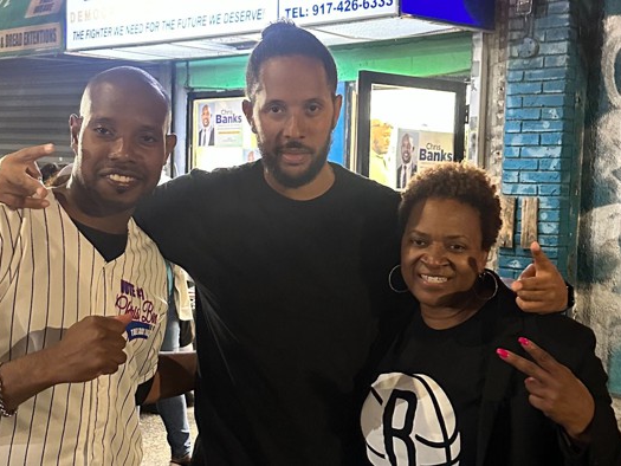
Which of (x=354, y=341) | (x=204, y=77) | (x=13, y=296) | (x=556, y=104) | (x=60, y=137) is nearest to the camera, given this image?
(x=13, y=296)

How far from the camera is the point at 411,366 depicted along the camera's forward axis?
2355 mm

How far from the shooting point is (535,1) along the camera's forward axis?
619 cm

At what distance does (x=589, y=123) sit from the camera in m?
6.25

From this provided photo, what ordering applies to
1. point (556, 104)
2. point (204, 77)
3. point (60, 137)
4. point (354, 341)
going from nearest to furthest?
point (354, 341), point (556, 104), point (204, 77), point (60, 137)

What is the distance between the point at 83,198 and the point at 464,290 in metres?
1.05

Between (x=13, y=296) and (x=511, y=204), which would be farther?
(x=511, y=204)

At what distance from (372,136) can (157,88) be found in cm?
434

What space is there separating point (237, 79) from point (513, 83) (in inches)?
138

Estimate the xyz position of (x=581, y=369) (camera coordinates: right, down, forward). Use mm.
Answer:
(673, 340, 2170)

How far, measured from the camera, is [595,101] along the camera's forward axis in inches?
245

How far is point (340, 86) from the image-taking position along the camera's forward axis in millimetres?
7722

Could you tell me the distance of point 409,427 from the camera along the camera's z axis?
230cm

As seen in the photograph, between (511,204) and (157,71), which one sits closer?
(511,204)

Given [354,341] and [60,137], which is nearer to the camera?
[354,341]

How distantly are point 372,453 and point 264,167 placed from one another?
2.96 ft

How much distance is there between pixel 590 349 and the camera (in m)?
2.20

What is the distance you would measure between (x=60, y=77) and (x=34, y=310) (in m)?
9.36

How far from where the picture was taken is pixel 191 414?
6.44 m

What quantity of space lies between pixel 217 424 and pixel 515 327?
0.94 meters

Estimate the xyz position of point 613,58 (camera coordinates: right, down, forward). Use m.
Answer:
(2.13, -1.23, 6.14)

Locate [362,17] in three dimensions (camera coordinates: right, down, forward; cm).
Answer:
(36, -149, 598)

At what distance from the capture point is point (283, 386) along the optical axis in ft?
8.19
